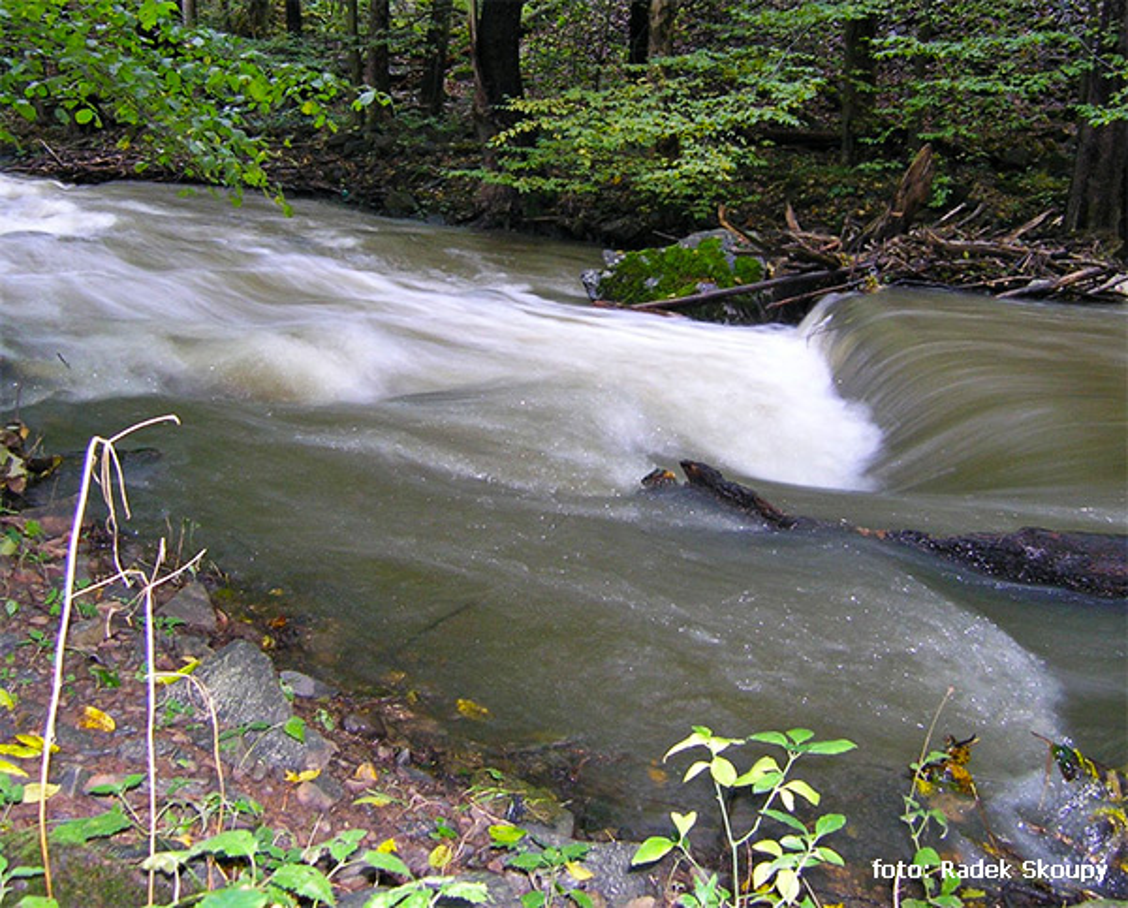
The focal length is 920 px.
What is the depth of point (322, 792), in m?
2.240
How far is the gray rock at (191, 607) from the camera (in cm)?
308.2
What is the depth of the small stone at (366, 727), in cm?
273.8
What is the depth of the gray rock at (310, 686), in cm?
287.5
